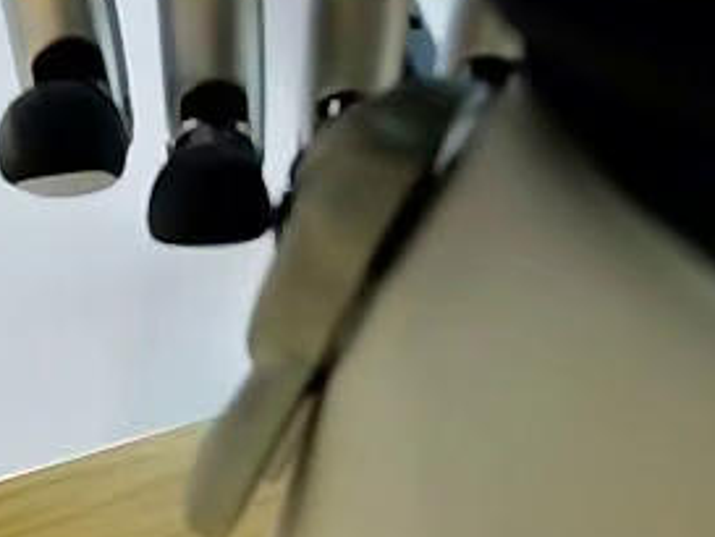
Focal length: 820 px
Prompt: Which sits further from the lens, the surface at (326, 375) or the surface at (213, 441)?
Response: surface at (213, 441)

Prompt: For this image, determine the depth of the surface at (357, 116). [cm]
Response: 6.6

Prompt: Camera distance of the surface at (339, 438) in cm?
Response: 6.5

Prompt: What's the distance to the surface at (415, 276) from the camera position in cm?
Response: 6.2

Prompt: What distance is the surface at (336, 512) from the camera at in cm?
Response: 6.2

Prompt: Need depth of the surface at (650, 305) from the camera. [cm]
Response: 5.0

